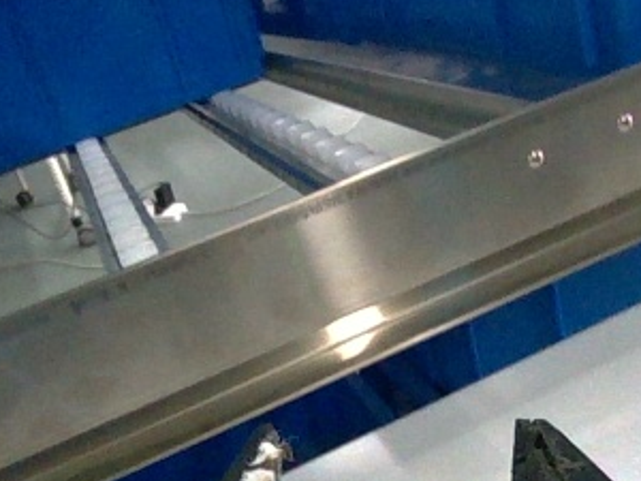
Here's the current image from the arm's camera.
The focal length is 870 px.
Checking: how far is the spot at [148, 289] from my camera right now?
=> roughly 39.0 cm
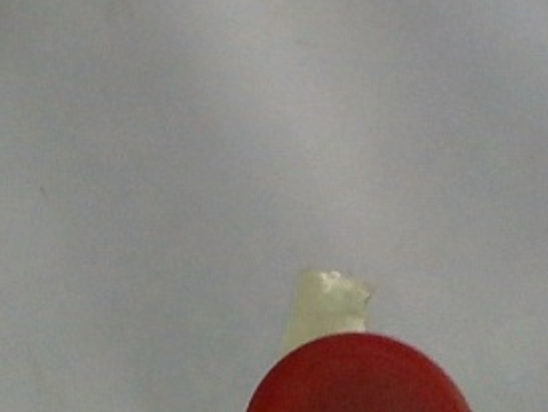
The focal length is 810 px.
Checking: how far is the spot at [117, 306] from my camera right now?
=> roughly 21.8 cm
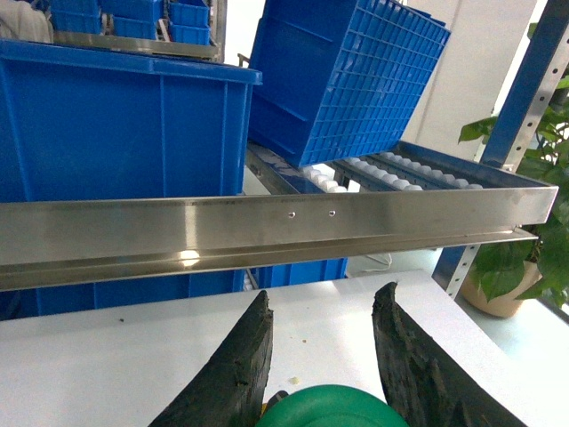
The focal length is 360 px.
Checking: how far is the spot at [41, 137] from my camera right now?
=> roughly 34.8 cm
